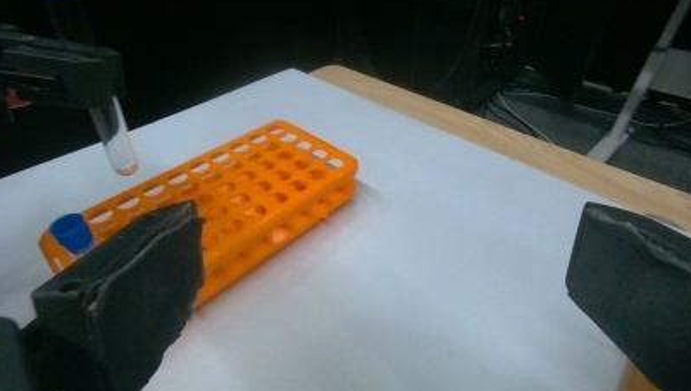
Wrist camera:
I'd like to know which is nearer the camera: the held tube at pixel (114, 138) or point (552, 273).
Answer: The closer one is the held tube at pixel (114, 138).
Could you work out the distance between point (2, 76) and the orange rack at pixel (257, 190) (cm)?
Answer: Close to 18.6 centimetres.
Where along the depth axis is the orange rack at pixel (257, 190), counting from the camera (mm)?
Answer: It's about 330 millimetres away.
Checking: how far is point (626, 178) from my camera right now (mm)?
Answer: About 430 millimetres from the camera.
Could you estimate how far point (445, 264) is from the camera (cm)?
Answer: Estimated at 31.9 centimetres.
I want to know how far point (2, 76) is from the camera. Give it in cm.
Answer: 16.8 centimetres from the camera.
